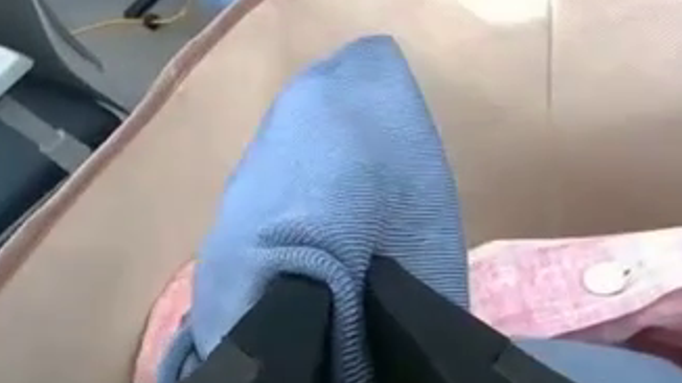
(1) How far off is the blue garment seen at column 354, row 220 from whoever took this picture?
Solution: 9.9 centimeters
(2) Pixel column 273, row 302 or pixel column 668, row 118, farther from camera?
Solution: pixel column 668, row 118
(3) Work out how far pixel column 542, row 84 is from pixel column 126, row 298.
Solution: 21.2 centimeters
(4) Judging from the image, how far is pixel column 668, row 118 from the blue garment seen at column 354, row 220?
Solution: 24.6 centimeters
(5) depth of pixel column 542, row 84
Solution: 32.1 centimeters
